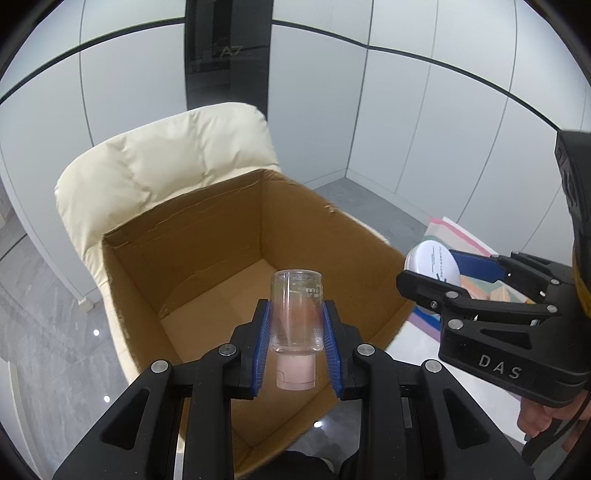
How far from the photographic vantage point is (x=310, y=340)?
0.102m

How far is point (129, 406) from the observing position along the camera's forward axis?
0.140 ft

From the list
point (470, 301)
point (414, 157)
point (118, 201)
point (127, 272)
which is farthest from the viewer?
point (414, 157)

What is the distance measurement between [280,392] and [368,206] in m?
1.312

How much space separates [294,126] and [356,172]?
0.700 metres

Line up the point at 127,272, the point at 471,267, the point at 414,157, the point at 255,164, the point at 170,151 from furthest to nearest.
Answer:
the point at 414,157
the point at 255,164
the point at 170,151
the point at 127,272
the point at 471,267

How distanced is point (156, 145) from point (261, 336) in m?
0.455

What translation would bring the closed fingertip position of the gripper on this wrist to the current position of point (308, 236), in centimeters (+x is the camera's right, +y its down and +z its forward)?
(2.2, -5.4, 22.0)

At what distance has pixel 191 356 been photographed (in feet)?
1.060

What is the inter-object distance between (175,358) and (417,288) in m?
0.332

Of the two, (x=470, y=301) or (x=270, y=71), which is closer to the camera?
(x=470, y=301)

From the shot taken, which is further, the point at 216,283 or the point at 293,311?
the point at 216,283

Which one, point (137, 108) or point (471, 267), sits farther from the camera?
point (137, 108)

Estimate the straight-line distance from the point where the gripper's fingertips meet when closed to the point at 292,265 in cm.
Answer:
29.3

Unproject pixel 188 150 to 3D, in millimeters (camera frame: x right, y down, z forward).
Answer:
(-226, -211, 414)

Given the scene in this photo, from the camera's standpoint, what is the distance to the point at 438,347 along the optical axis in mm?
325

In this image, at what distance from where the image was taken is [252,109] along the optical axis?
1.519 feet

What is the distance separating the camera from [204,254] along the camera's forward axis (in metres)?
0.374

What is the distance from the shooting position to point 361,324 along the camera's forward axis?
13.63 inches

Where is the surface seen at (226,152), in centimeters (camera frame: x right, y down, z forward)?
(-15.0, -21.6, 45.7)

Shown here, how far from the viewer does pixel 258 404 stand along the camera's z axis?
28.5cm

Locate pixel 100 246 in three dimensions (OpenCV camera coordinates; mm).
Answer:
(-341, -5, 291)

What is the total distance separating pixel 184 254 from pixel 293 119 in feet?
3.162

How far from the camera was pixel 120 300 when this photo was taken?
0.563 ft

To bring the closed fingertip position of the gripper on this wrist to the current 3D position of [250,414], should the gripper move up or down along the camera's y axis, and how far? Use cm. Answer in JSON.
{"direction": "down", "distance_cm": 21.4}

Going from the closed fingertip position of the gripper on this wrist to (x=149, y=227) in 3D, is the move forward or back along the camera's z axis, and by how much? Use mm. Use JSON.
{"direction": "forward", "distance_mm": 132}

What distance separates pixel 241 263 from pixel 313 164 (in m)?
1.065
